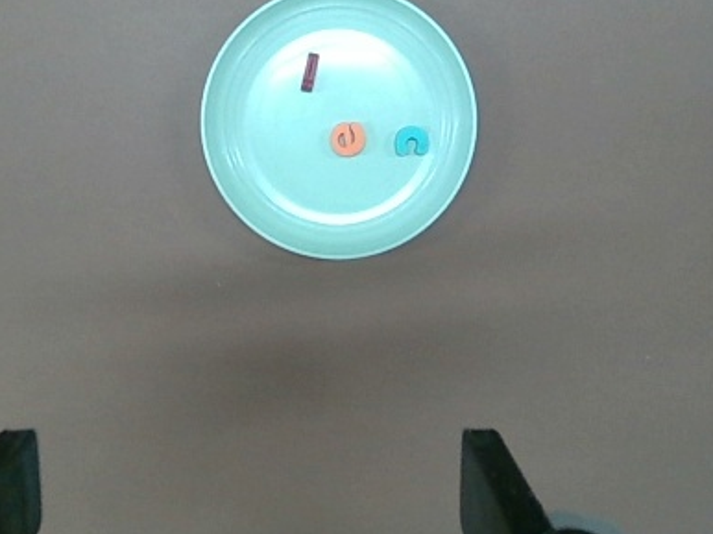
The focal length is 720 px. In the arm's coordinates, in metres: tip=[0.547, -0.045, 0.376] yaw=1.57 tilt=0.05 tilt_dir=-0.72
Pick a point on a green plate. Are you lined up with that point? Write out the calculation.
Green plate: at (392, 74)
Going straight down, the gripper lands at: (301, 194)
Gap right in the picture ≈ 0.068 m
Gap up in the picture ≈ 0.088 m
Picture right, in the arm's axes = (cos(yaw), sin(yaw)) = (cos(1.57), sin(1.57)) = (0.001, 1.000)
Picture up, in the arm's axes = (-sin(yaw), cos(yaw)) = (-1.000, 0.001)
Move = gap right * picture right + gap up * picture up = 0.068 * (0.001, 1.000) + 0.088 * (-1.000, 0.001) = (-0.088, 0.068) m
Target = tip + move = (0.547, -0.045) + (-0.088, 0.068) = (0.459, 0.023) m
Length of the move = sqrt((-0.088)^2 + 0.068^2) = 0.111 m
Lined up (within 0.02 m)? 0.111 >= 0.02, so no
